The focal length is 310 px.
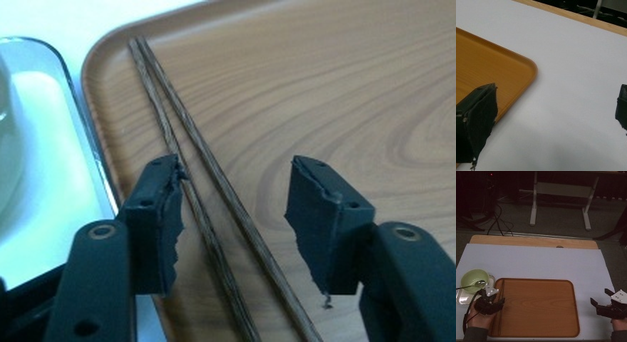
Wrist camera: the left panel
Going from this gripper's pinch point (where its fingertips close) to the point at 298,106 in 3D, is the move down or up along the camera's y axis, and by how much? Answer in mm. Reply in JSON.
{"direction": "up", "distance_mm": 41}

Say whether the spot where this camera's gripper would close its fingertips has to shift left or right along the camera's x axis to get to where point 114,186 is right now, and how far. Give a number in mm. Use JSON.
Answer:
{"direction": "left", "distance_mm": 50}

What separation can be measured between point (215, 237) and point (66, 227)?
0.218 ft

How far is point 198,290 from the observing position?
126mm

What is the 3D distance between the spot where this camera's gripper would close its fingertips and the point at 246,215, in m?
0.03

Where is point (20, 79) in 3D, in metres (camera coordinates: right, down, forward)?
(-0.113, -0.050, 0.160)

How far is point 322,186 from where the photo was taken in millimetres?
87

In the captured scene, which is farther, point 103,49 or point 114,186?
point 103,49

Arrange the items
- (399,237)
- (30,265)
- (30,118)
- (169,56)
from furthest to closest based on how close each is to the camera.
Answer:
(169,56)
(30,118)
(30,265)
(399,237)

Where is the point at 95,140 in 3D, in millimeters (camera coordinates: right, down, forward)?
(-58, -14, 133)

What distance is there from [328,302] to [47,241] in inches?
4.76

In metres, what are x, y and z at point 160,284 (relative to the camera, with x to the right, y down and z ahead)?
(-0.017, 0.029, 0.078)

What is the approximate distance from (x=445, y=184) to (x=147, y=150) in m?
0.14

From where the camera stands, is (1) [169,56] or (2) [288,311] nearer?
(2) [288,311]

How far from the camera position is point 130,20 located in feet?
0.60

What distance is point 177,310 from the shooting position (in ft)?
0.40

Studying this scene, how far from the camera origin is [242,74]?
0.557 ft

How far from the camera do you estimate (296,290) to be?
0.13 meters

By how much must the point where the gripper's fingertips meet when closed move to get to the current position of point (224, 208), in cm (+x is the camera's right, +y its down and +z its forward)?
(-0.3, 0.9, 2.6)

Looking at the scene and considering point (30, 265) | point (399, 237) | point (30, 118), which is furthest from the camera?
point (30, 118)

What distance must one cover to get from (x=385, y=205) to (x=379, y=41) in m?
0.10

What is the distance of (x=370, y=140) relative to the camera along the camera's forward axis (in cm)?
15.8

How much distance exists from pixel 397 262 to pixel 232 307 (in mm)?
77

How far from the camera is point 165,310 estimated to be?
120 millimetres

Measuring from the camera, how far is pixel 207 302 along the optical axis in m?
0.12

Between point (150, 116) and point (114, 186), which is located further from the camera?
point (150, 116)

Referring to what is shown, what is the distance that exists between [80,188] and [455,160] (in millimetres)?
180
